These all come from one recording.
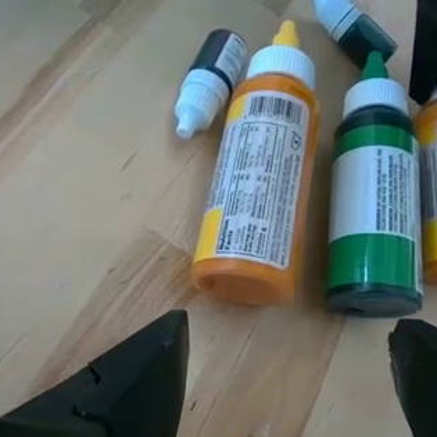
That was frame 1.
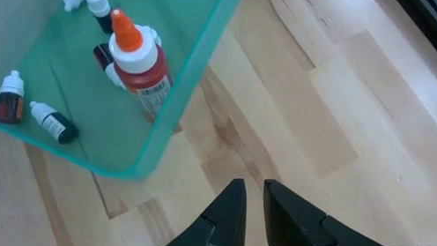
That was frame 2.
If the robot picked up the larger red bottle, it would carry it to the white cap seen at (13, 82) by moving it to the left in the frame.
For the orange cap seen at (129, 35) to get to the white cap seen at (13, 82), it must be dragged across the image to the left.
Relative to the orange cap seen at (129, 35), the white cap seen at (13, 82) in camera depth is farther.
